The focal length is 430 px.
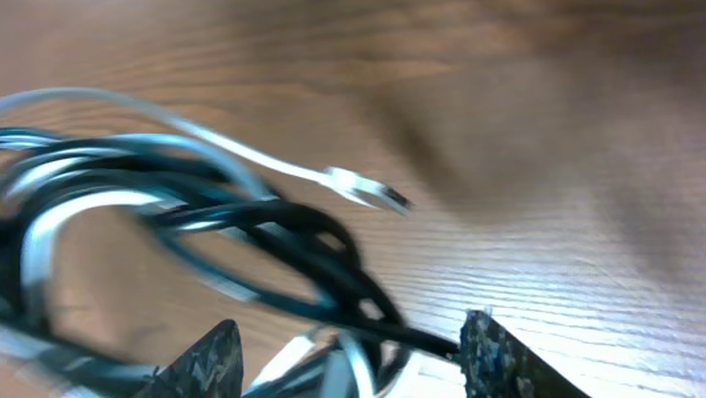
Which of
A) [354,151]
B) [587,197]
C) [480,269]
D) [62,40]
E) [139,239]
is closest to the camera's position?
[587,197]

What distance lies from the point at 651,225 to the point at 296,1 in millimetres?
245

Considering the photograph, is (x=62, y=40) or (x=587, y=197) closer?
(x=587, y=197)

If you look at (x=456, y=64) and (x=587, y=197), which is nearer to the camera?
(x=587, y=197)

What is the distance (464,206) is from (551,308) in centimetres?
6.6

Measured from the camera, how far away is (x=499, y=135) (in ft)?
0.733

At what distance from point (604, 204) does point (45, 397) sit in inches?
27.14

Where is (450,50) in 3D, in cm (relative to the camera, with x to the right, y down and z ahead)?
(5.3, -8.0, 23.5)

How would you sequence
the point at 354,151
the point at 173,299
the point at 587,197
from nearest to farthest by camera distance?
the point at 587,197
the point at 354,151
the point at 173,299

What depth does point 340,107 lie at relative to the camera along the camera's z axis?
27.6 centimetres

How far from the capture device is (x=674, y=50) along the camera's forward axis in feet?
0.601

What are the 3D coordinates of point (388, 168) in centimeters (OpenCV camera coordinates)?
(2.1, -1.8, 26.0)

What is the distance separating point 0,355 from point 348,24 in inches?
29.41

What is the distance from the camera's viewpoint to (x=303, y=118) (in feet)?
0.961

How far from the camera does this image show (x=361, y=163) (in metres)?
0.269

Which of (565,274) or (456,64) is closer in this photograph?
(565,274)

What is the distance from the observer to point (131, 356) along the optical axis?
43.0 centimetres

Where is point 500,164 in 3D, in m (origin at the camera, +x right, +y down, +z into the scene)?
(0.076, -0.018, 0.224)

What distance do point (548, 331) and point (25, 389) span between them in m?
0.710

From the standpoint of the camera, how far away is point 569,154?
20.6 centimetres

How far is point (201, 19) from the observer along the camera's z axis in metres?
0.346

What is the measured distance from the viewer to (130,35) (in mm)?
404

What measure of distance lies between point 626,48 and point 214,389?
211 mm
